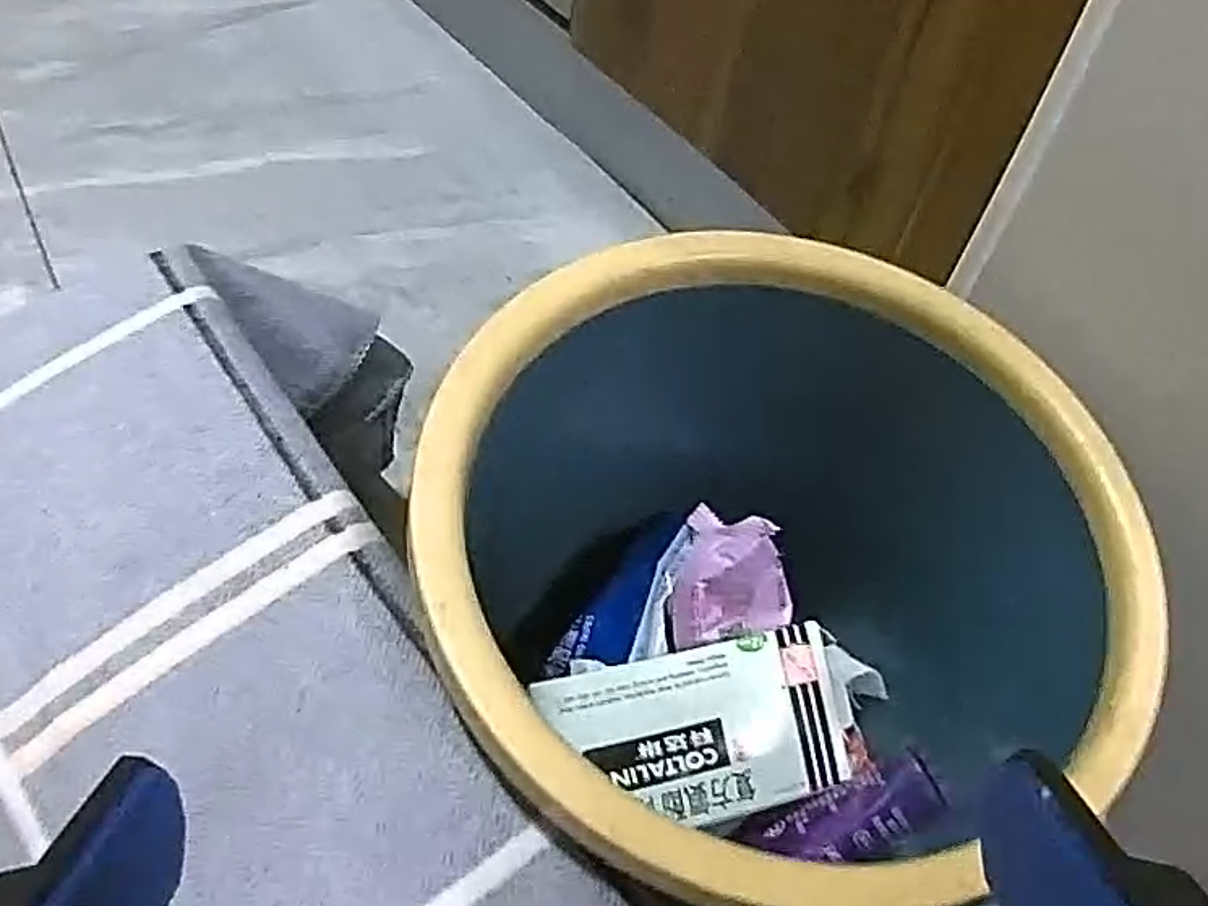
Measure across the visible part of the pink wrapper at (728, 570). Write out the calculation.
Real span ~ 4.6 cm
Edges: (673, 581), (780, 560)
Span in the image = sqrt((780 - 673)**2 + (581 - 560)**2) = 109 px
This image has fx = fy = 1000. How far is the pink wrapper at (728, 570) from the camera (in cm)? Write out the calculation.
Depth = focal length * real span / span in the image = 1000 * 4.6 / 109 = 42.2 cm
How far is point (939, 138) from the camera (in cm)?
50.4
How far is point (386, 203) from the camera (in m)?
0.754
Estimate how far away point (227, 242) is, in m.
0.711
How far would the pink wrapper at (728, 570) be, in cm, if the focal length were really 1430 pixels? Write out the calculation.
Depth = focal length * real span / span in the image = 1430 * 4.6 / 109 = 60.3 cm
